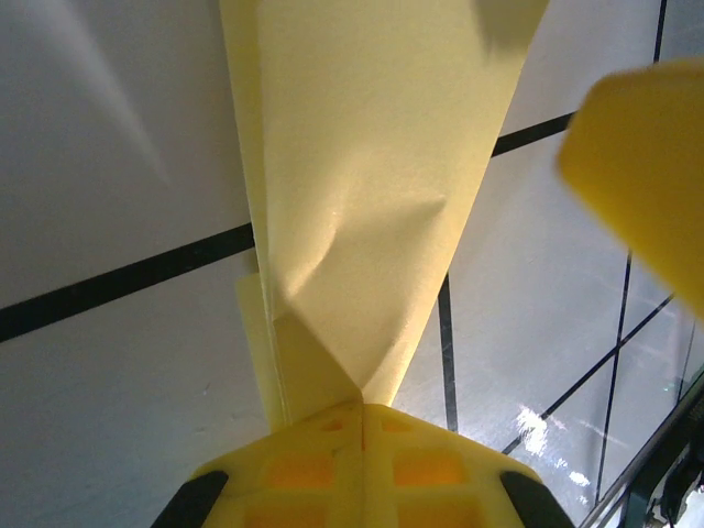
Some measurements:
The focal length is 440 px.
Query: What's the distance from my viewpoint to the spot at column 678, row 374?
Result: 252 millimeters
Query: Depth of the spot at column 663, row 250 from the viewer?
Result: 58 millimeters
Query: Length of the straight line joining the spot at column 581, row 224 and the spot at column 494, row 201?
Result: 47 millimeters
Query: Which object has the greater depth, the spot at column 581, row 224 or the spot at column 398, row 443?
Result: the spot at column 581, row 224
